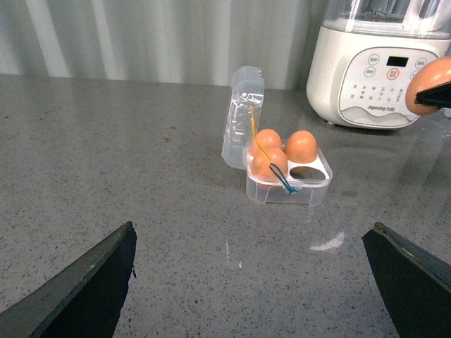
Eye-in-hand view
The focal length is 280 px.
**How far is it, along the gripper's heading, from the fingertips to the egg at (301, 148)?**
Estimated 0.240 m.

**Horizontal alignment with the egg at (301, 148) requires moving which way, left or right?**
Hmm, right.

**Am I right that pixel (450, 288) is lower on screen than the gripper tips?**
Yes.

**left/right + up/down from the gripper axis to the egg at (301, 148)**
You'd move 0.086 m right and 0.078 m down.

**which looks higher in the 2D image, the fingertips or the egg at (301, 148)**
The egg at (301, 148) is higher in the 2D image.

